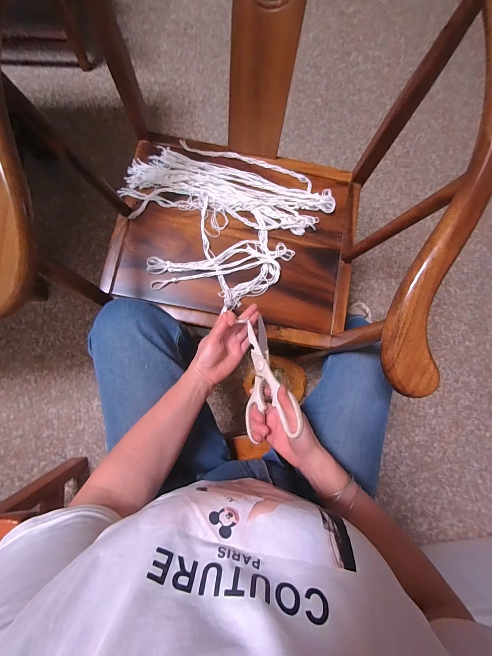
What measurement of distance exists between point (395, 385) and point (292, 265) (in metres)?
0.34

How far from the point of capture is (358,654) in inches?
6.38

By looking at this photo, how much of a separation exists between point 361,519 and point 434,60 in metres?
0.63

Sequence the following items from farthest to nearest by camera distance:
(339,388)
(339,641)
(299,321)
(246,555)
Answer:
1. (299,321)
2. (339,388)
3. (246,555)
4. (339,641)

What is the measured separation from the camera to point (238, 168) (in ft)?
2.13

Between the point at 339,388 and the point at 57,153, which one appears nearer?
the point at 339,388

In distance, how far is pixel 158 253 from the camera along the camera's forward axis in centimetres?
61.1

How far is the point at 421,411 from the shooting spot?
100.5cm

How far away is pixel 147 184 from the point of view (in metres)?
0.63

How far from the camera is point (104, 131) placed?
1175 mm

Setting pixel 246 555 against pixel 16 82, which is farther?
pixel 16 82

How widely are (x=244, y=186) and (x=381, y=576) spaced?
2.187 ft

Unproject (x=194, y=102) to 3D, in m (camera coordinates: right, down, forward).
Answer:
(-0.218, -0.961, 1.204)

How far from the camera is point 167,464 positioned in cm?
38.1

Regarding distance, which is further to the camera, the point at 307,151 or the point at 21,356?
the point at 307,151

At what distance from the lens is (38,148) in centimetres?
109.8

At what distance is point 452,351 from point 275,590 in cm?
112.3

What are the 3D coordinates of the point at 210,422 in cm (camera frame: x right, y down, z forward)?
(-6.6, 17.7, 52.6)

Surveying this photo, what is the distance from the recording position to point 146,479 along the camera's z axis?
35.4 cm

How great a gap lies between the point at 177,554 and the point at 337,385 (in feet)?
1.33

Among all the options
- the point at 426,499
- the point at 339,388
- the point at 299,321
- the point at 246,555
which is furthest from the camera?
the point at 426,499

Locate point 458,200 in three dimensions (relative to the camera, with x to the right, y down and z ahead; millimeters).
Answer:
(257, -154, 340)

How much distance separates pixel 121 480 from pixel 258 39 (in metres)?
0.69
